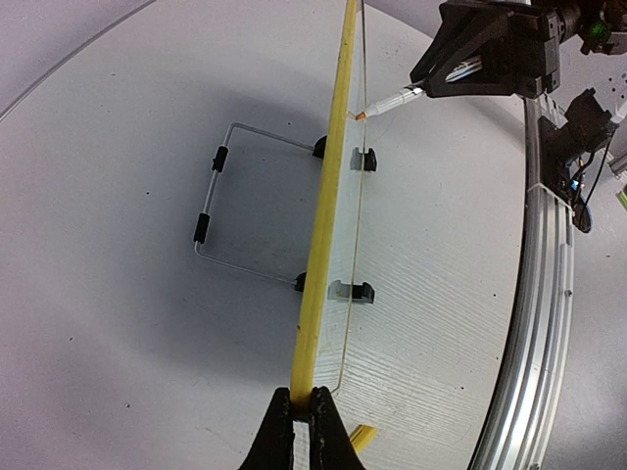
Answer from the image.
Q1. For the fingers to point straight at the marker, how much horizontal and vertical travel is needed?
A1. right: 6.9cm, up: 8.3cm

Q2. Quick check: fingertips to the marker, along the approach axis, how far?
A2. 15.3cm

